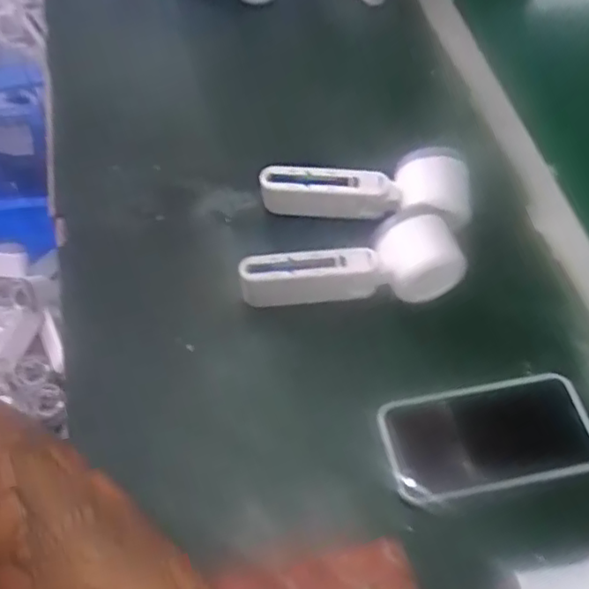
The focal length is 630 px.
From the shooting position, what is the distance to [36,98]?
104.6 cm

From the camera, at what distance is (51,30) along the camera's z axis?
66.2 centimetres

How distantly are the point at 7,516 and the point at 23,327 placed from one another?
0.679 meters

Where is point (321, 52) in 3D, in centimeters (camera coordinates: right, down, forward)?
(3.5, -31.1, 84.6)

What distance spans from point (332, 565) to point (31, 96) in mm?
946

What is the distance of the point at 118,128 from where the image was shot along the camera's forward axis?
0.857m

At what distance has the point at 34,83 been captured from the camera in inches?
39.74

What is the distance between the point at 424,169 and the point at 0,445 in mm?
359

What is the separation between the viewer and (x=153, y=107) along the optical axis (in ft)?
2.739

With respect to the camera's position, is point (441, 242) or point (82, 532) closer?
point (82, 532)

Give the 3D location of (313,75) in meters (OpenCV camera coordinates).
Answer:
(0.026, -0.293, 0.878)

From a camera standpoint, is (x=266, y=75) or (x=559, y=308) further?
(x=266, y=75)

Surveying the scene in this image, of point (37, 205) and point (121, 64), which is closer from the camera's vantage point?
point (121, 64)

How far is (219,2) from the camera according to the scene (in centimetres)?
67.5

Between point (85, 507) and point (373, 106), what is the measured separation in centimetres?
82.6

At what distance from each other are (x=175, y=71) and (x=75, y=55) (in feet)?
0.382

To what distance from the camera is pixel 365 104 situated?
97.5 centimetres

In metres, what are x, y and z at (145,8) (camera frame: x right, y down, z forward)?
(-0.150, -0.288, 0.665)

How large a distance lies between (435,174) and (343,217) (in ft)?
0.263

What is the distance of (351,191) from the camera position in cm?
50.4

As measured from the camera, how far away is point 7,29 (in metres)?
1.045

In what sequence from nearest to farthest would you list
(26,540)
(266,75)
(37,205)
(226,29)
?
(26,540)
(226,29)
(266,75)
(37,205)

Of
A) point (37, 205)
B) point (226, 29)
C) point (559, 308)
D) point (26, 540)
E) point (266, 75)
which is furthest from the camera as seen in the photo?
point (37, 205)
